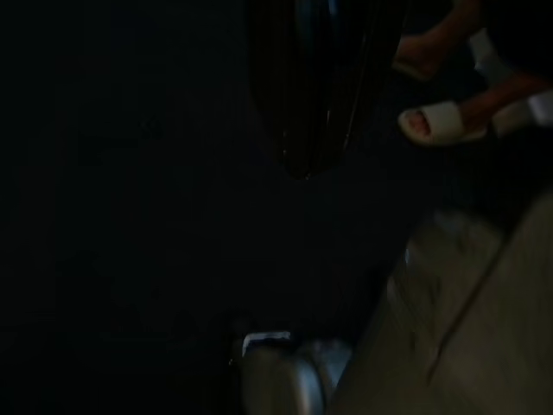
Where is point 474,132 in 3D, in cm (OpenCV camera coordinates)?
(53.0, -21.5, 90.5)

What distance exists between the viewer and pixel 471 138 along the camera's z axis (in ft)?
3.00

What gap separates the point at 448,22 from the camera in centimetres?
82.8

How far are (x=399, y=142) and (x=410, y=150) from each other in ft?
0.11

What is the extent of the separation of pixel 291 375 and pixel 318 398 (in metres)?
0.03

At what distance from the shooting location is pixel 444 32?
2.739 ft

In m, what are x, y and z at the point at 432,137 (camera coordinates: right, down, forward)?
(0.393, -0.191, 0.855)

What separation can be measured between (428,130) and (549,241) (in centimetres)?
84.8

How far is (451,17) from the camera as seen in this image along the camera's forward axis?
0.82 m

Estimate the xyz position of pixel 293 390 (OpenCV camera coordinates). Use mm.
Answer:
(12, 124, 240)

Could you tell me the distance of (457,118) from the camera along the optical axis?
86.8 centimetres

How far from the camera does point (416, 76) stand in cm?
93.1

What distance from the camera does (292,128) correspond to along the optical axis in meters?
0.08

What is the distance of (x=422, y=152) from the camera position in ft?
2.86

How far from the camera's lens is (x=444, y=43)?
0.84 metres
